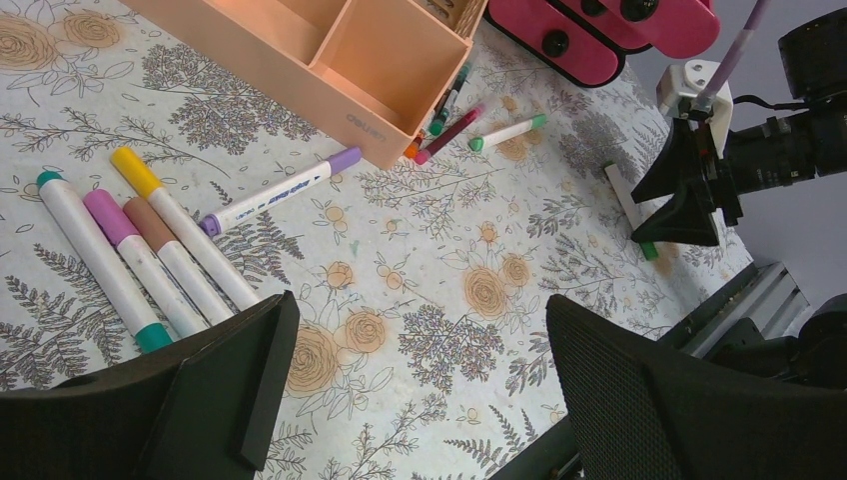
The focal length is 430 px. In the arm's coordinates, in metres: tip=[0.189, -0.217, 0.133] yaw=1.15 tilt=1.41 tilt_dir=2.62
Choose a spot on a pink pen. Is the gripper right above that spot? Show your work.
Pink pen: at (480, 109)
Going straight down, the gripper lands at: (313, 369)
Offset right in the image ≈ 0.126 m
Offset up in the image ≈ 0.256 m
Image right, in the arm's axes = (cos(yaw), sin(yaw)) = (cos(1.15), sin(1.15)) = (0.408, 0.913)
Image up, in the arm's axes = (-sin(yaw), cos(yaw)) = (-0.913, 0.408)
Move = offset right · image right + offset up · image up = 0.126 · (0.408, 0.913) + 0.256 · (-0.913, 0.408) = (-0.182, 0.219) m
Goal = tip + move = (0.189, -0.217) + (-0.182, 0.219) = (0.007, 0.002) m
Length of the move = √((-0.182)² + 0.219²) = 0.285 m
Lined up (within 0.02 m)? 0.285 ≥ 0.02, so no
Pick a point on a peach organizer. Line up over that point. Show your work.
Peach organizer: at (354, 60)
Going straight down, the gripper lands at: (313, 369)
Offset right in the image ≈ -0.005 m (measured parallel to the ground, though from here the point appears right of the landing spot)
Offset up in the image ≈ 0.230 m
Image right, in the arm's axes = (cos(yaw), sin(yaw)) = (cos(1.15), sin(1.15)) = (0.408, 0.913)
Image up, in the arm's axes = (-sin(yaw), cos(yaw)) = (-0.913, 0.408)
Move = offset right · image right + offset up · image up = -0.005 · (0.408, 0.913) + 0.230 · (-0.913, 0.408) = (-0.212, 0.089) m
Goal = tip + move = (0.189, -0.217) + (-0.212, 0.089) = (-0.023, -0.128) m
Length of the move = √((-0.212)² + 0.089²) = 0.230 m
Lined up before the move (within 0.02 m)? 0.230 ≥ 0.02, so no
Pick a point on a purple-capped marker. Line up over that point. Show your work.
Purple-capped marker: at (266, 199)
Going straight down, the gripper lands at: (313, 369)
Offset right in the image ≈ -0.045 m
Offset up in the image ≈ 0.095 m
Image right, in the arm's axes = (cos(yaw), sin(yaw)) = (cos(1.15), sin(1.15)) = (0.408, 0.913)
Image up, in the arm's axes = (-sin(yaw), cos(yaw)) = (-0.913, 0.408)
Move = offset right · image right + offset up · image up = -0.045 · (0.408, 0.913) + 0.095 · (-0.913, 0.408) = (-0.105, -0.002) m
Goal = tip + move = (0.189, -0.217) + (-0.105, -0.002) = (0.084, -0.219) m
Length of the move = √((-0.105)² + (-0.002)²) = 0.105 m
Lined up before the move (within 0.02 m)? 0.105 ≥ 0.02, so no
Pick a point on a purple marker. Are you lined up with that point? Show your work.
Purple marker: at (178, 307)
Going straight down, the gripper lands at: (313, 369)
Offset right in the image ≈ -0.075 m
Offset up in the image ≈ 0.020 m
Image right, in the arm's axes = (cos(yaw), sin(yaw)) = (cos(1.15), sin(1.15)) = (0.408, 0.913)
Image up, in the arm's axes = (-sin(yaw), cos(yaw)) = (-0.913, 0.408)
Move = offset right · image right + offset up · image up = -0.075 · (0.408, 0.913) + 0.020 · (-0.913, 0.408) = (-0.049, -0.060) m
Goal = tip + move = (0.189, -0.217) + (-0.049, -0.060) = (0.140, -0.277) m
Length of the move = √((-0.049)² + (-0.060)²) = 0.077 m
Lined up (within 0.02 m)? 0.077 ≥ 0.02, so no
